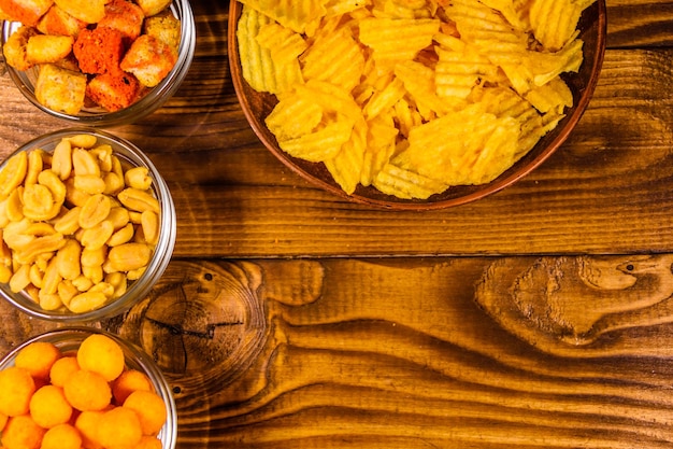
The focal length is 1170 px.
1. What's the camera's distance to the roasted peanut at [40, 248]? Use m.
Somewhere near 0.45 metres.
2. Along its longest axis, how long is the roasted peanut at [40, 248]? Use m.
I'd guess 0.02 metres.
